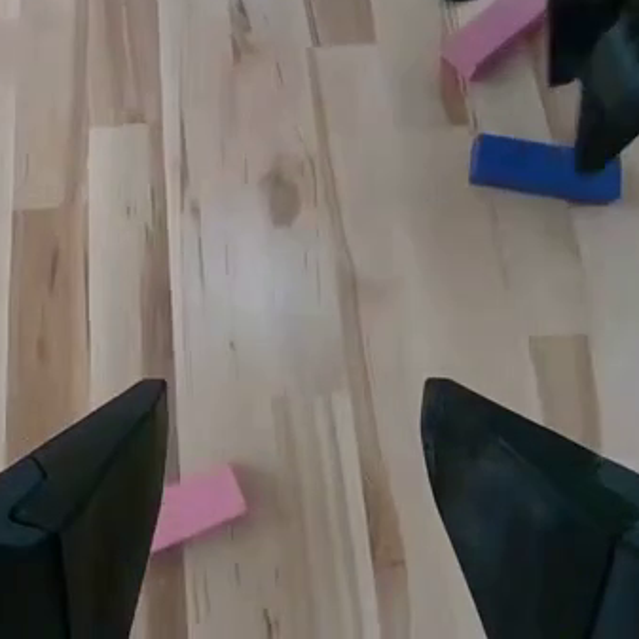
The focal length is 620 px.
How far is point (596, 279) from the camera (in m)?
0.32
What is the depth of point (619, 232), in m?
0.33
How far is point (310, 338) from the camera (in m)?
0.32
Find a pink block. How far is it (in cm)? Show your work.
Pixel: (194, 507)
Edge pixels: (180, 483), (204, 535)
Span in pixels = √((204 − 180)² + (535 − 483)²) = 57 px
Real span ≈ 2.6 cm
Distance from the camera = focal length × real span / span in pixels = 620 × 2.6 / 57 = 28.3 cm
